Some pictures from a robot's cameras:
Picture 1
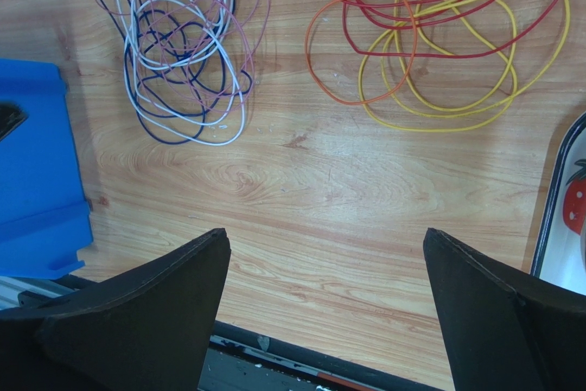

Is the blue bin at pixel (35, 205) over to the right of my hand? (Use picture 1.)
no
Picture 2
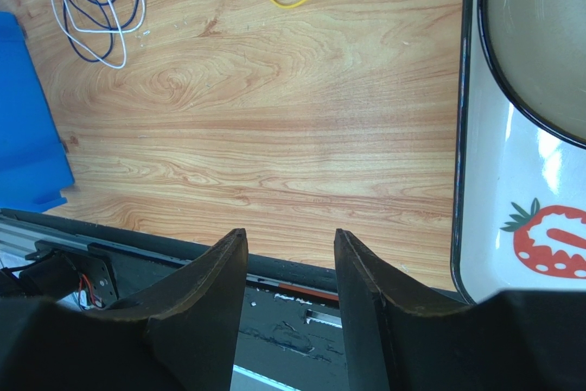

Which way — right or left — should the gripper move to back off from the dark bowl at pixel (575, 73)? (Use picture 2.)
left
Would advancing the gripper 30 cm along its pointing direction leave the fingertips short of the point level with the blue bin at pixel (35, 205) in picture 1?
no
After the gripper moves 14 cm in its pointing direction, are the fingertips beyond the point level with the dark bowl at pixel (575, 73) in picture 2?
yes
